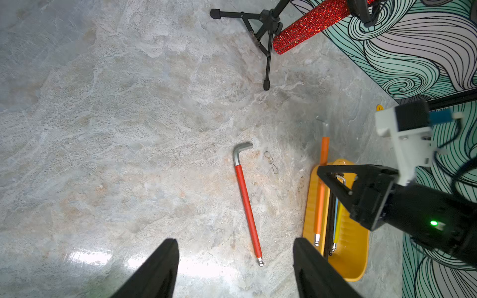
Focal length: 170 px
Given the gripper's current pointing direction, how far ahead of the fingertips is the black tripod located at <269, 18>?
34.3 centimetres from the fingertips.
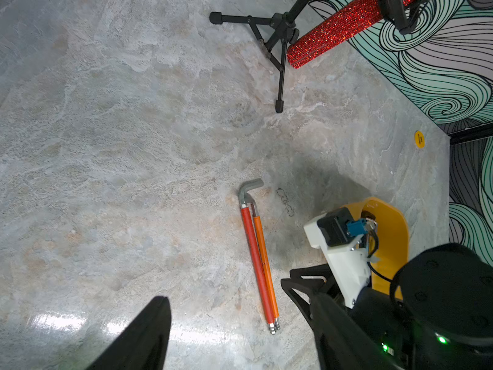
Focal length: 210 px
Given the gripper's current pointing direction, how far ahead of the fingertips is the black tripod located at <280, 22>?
34.7 centimetres from the fingertips.
